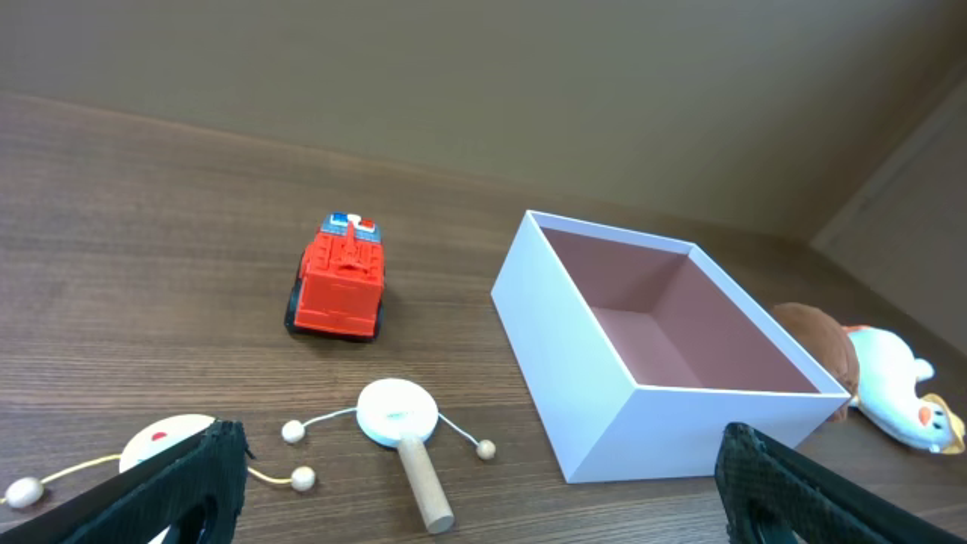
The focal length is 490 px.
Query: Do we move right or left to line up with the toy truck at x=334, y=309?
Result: Left, no doubt.
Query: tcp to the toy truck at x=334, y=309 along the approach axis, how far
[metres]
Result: It's 0.195 m.
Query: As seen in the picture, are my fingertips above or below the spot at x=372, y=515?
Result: The fingertips appear above the spot at x=372, y=515 in the picture.
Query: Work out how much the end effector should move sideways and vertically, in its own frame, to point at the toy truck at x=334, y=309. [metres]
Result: You'd move 0.094 m to the left and 0.083 m down.
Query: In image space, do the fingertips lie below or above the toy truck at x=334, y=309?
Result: The fingertips appear below the toy truck at x=334, y=309 in the image.
